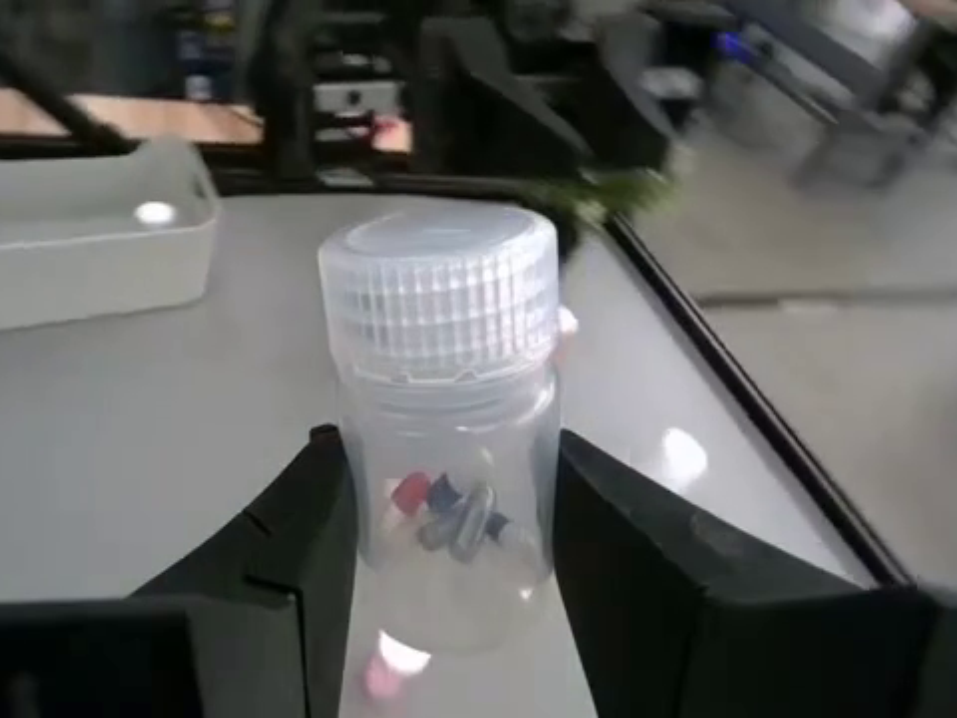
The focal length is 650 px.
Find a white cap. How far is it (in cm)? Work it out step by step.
Location: (439, 276)
Endpoints: (323, 293), (557, 293)
Size in the image = 557 - 323 = 234 px
Real size: about 3.1 cm
Depth = focal length * real size / size in the image = 650 * 3.1 / 234 = 8.6 cm
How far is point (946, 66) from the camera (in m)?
2.729
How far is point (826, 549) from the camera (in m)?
0.490
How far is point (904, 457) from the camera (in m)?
1.845
